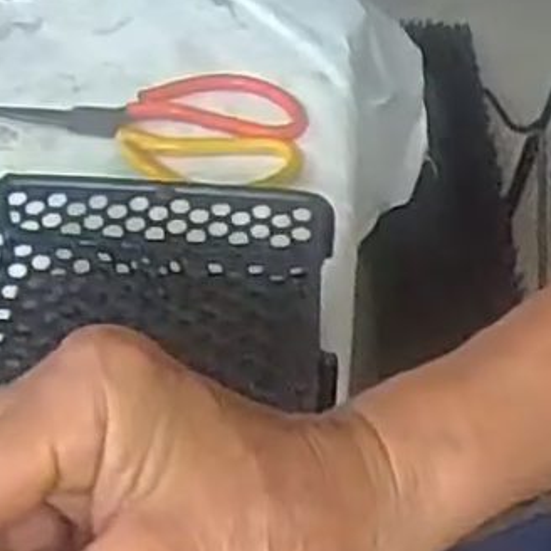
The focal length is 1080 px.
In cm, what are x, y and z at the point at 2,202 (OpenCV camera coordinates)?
(-12.1, -3.3, 48.2)

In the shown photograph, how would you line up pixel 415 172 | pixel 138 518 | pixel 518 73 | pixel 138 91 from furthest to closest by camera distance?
pixel 518 73
pixel 415 172
pixel 138 91
pixel 138 518

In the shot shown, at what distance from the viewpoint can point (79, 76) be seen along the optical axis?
663mm

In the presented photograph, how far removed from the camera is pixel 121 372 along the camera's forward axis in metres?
0.240

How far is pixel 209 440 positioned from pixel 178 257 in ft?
0.782

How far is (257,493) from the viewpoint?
241mm

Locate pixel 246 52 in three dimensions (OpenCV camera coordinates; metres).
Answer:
(-0.019, -0.144, 0.693)

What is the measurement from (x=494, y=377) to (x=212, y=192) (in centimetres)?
22.6

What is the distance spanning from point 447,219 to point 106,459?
0.968 metres

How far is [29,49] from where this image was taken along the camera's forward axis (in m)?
0.676

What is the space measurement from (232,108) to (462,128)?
620 mm

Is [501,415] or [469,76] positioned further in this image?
[469,76]

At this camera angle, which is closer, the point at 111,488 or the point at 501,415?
the point at 111,488

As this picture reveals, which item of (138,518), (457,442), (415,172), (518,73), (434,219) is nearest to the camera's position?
(138,518)

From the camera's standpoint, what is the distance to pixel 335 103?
64.5 cm

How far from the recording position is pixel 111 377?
0.785 feet

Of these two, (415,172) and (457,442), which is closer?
(457,442)

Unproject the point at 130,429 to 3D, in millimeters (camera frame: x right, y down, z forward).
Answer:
(-31, 33, 237)

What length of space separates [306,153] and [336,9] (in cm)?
15.3

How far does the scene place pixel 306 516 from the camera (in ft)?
0.802

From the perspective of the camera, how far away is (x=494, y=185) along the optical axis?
1192 mm

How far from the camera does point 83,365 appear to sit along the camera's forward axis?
0.786 ft

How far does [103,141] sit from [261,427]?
0.394 m
